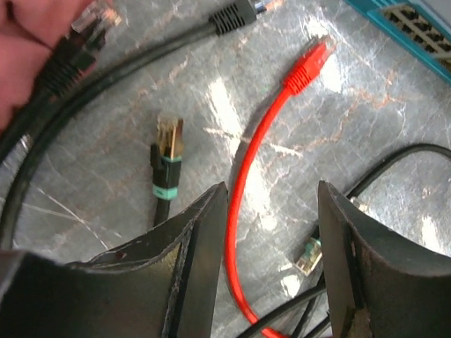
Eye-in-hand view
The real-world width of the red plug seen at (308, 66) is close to 1.4 centimeters.
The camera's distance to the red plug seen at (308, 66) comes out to 20.4 centimeters.
